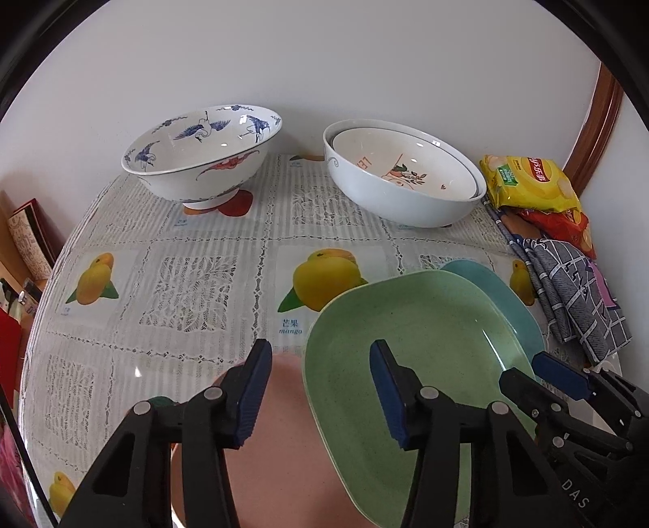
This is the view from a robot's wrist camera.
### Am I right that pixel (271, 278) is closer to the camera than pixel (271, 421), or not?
nope

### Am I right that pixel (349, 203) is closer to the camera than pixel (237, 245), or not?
nope

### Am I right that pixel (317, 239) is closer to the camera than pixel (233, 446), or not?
nope

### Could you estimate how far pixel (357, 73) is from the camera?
25.2 cm

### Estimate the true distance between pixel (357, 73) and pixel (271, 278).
30.2 cm

